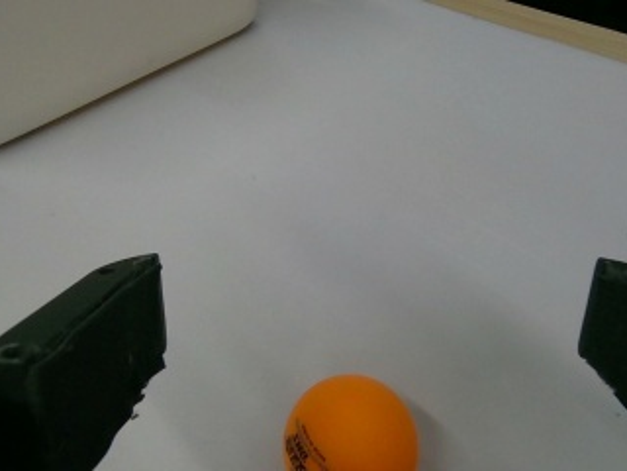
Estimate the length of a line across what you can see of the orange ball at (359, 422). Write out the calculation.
Actual size ~ 3.5 cm
Opposite edges: (289, 422), (412, 422)
Size in the image = 412 - 289 = 123 px
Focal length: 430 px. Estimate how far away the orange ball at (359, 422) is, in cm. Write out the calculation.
Depth = focal length * actual size / size in the image = 430 * 3.5 / 123 = 12.2 cm
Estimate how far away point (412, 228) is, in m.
0.203
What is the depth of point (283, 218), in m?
0.209
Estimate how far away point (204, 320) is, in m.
0.175
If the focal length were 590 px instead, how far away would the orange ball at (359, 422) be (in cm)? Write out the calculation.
Depth = focal length * actual size / size in the image = 590 * 3.5 / 123 = 16.8 cm
